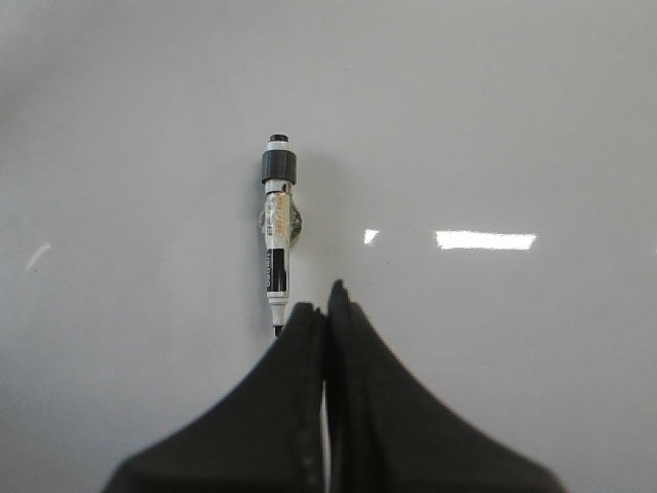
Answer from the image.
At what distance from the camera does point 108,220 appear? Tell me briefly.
The z-distance from the camera to point 108,220 is 36.8 cm.
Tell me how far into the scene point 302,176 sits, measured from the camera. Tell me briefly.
Point 302,176 sits 37.3 cm from the camera.
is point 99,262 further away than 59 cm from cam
No
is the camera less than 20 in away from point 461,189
Yes
